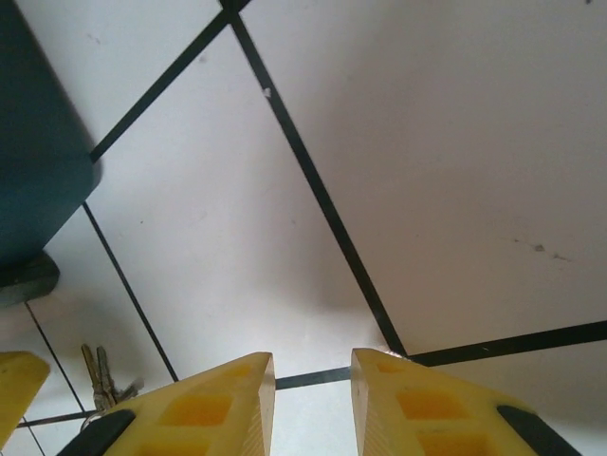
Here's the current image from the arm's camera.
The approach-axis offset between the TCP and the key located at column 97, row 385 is 2.6 inches.
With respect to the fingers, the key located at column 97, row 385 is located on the left.
